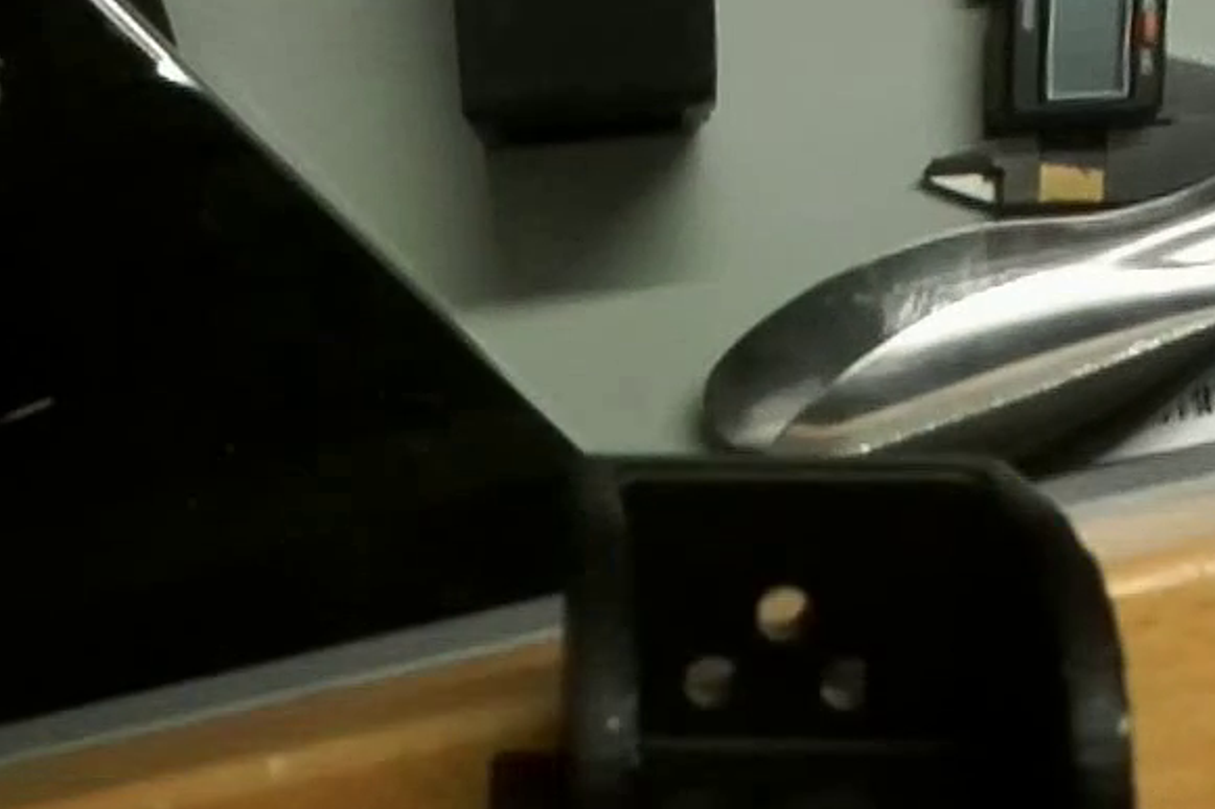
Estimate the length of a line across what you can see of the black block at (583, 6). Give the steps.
Physical size: about 4.5 cm
Endpoints: (455, 12), (714, 1)
Size in pixels = sqrt((714 - 455)^2 + (12 - 1)^2) = 259 px
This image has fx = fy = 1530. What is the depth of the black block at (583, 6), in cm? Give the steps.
Depth = focal length * physical size / size in pixels = 1530 * 4.5 / 259 = 26.6 cm
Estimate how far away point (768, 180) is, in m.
0.31
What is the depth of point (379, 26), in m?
0.31
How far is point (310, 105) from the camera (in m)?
0.32
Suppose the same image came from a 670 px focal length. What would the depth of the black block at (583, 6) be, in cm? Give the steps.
Depth = focal length * physical size / size in pixels = 670 * 4.5 / 259 = 11.6 cm
